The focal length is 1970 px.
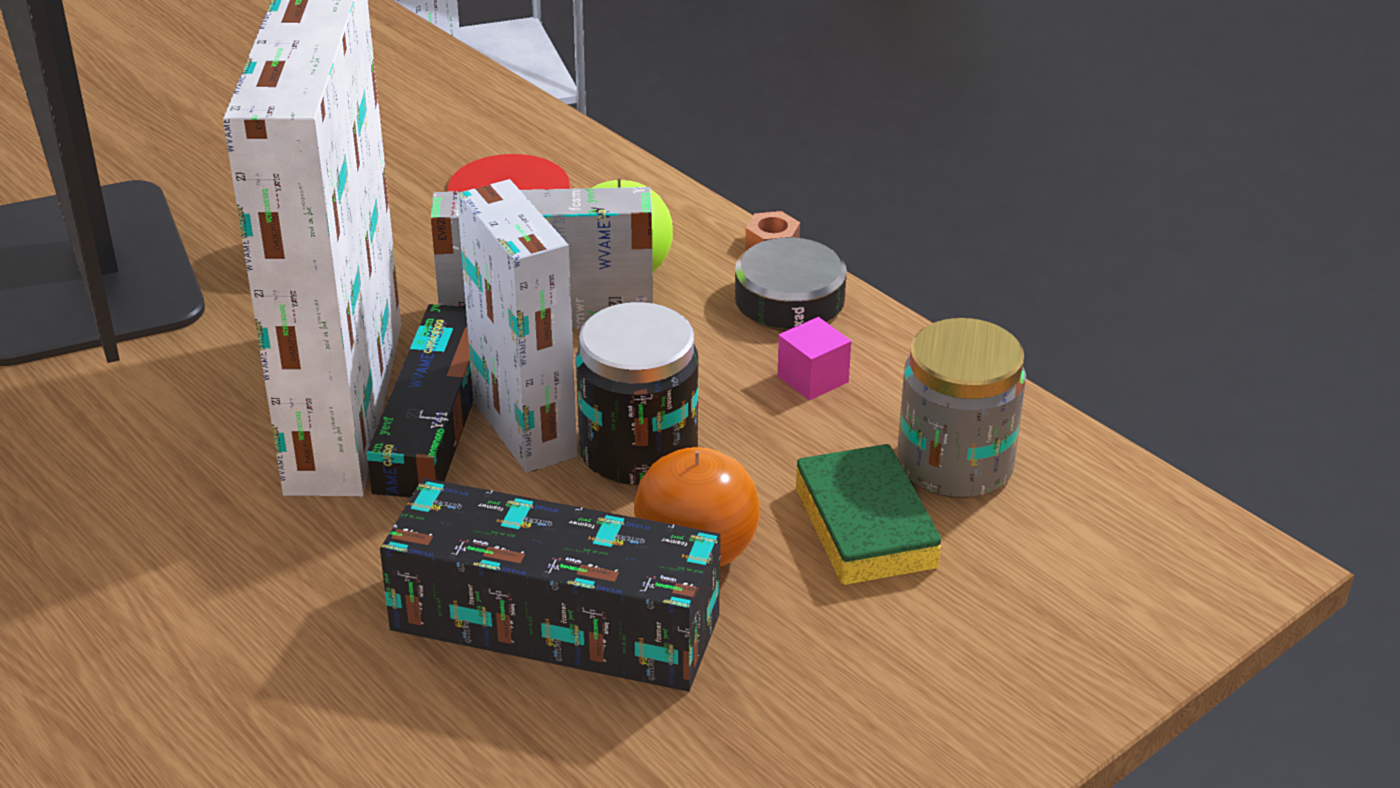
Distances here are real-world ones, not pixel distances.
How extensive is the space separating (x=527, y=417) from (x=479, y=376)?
7.7 cm

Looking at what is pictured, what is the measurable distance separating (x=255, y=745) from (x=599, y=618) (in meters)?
0.215

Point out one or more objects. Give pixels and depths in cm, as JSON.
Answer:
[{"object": "sponge", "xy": [867, 514], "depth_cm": 128.5}]

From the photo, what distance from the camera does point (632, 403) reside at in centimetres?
129.9

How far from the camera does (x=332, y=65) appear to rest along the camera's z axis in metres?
1.215

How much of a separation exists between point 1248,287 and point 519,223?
1667 millimetres

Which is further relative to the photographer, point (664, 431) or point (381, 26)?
point (381, 26)

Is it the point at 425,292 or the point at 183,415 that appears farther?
the point at 425,292

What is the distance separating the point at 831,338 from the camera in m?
1.423

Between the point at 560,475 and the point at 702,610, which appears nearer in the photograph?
the point at 702,610

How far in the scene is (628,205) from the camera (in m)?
1.443

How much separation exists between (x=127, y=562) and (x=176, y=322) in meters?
0.261

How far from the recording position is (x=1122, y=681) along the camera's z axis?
1.203 metres

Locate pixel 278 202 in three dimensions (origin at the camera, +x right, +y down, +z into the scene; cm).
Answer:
(-25.6, -11.6, 119.6)

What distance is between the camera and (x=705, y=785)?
1.135m

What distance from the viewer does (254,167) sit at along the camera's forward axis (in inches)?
46.51

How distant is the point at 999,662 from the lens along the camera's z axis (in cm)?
121.5

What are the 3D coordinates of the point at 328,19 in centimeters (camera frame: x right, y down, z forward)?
(-23.8, -24.0, 126.3)
